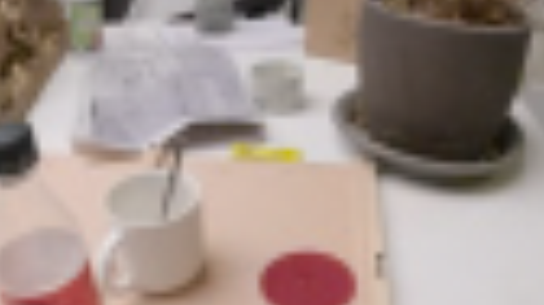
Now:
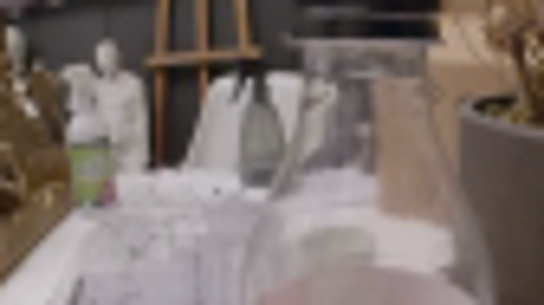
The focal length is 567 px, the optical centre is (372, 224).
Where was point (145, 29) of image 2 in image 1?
out of view
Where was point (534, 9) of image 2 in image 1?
out of view
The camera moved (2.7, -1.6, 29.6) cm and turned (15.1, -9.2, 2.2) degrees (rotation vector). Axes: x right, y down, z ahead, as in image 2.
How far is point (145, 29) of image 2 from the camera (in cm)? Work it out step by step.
Same point in image 1: out of view, so can't triangulate
Depth by eye ~ 229.4 cm
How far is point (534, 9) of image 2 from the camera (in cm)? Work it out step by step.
Same point in image 1: out of view, so can't triangulate
Depth by eye ~ 39.5 cm
